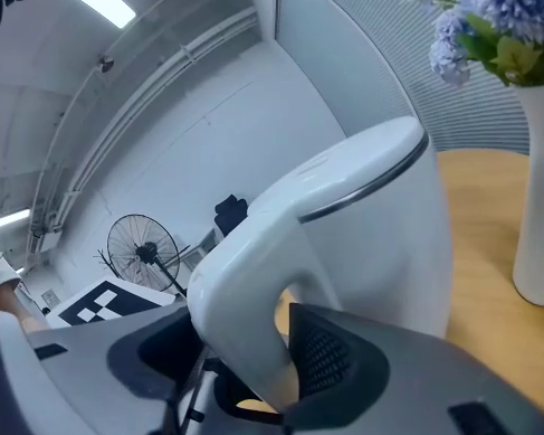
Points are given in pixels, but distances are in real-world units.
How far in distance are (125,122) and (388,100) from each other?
2.80 meters

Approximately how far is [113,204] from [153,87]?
2.06 m

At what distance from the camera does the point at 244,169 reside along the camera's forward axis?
2.12m

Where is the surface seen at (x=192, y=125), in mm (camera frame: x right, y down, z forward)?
(-1033, -1240, 1941)

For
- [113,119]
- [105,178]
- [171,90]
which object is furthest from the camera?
[105,178]

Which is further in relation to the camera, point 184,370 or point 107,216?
point 107,216

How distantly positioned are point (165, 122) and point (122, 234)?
1659mm

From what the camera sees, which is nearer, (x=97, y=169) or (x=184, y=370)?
(x=184, y=370)

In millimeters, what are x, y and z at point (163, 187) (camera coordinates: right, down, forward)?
(-1578, -452, 2154)

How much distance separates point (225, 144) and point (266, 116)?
2.081 ft

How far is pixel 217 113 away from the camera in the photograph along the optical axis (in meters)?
1.91

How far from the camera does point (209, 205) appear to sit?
224.3 centimetres

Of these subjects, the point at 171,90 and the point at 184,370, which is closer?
the point at 184,370

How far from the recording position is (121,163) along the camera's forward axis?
2012mm

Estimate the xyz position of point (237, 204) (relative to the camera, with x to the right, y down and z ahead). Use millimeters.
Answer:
(-442, -173, 2122)

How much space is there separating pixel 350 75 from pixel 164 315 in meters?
1.79

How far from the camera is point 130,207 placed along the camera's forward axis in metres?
2.22

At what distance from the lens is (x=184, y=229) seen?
91.74 inches

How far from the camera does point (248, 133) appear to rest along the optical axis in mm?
1995

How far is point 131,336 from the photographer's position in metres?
0.04

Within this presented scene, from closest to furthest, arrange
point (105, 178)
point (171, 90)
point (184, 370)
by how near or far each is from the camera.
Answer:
point (184, 370), point (171, 90), point (105, 178)

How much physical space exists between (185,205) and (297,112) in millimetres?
1962

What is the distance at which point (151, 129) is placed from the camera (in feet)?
6.26
